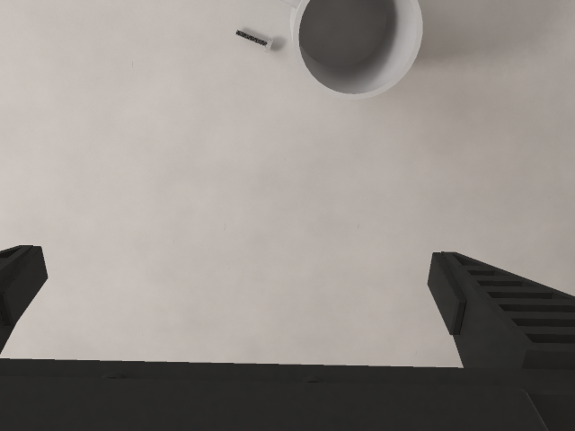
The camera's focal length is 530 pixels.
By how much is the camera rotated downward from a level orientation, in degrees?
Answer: 65°.
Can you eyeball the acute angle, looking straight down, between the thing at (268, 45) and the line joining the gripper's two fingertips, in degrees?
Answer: 21°.
